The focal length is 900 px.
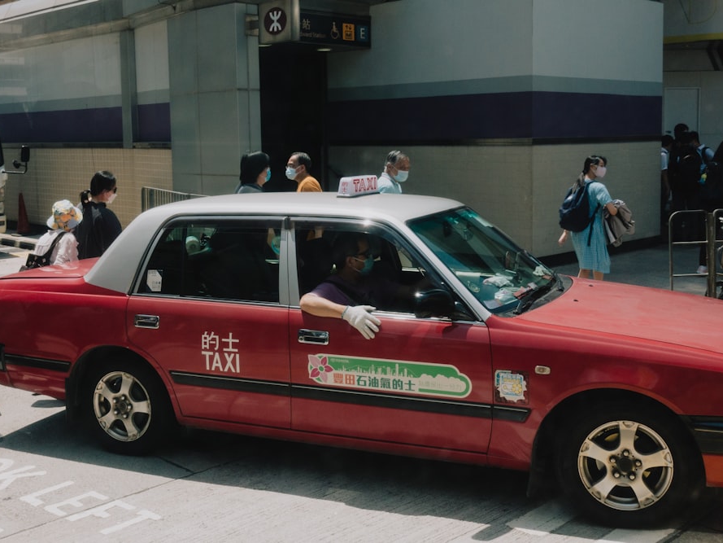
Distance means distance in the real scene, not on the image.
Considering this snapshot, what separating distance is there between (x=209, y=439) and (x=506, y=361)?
2.34 metres

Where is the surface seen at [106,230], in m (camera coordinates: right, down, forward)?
(-2.11, -0.34, 7.44)

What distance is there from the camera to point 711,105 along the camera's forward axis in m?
18.5

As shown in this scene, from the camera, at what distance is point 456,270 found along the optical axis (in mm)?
4904

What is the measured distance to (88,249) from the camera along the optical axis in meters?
7.45

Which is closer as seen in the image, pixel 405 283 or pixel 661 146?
pixel 405 283

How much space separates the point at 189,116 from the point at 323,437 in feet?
33.6

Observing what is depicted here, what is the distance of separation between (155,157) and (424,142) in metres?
5.07

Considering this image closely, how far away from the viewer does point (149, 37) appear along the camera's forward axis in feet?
51.9

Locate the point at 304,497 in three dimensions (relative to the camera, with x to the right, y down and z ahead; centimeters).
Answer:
(-32, 125, 500)

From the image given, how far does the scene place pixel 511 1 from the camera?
40.4ft

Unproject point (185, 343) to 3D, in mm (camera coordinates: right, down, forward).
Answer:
(-1038, 423, 5319)

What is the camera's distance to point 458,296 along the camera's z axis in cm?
476

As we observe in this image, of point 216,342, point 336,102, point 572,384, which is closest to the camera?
point 572,384

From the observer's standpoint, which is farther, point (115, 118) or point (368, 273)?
point (115, 118)

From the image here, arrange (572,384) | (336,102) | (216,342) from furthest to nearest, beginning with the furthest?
1. (336,102)
2. (216,342)
3. (572,384)

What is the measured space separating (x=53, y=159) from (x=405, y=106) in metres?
8.64

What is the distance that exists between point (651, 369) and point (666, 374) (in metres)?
0.07

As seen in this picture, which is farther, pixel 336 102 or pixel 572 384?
pixel 336 102

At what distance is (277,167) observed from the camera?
15377 mm

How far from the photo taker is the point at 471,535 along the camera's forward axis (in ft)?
14.6

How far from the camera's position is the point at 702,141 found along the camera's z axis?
18.6 metres

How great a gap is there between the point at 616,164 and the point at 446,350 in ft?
34.0
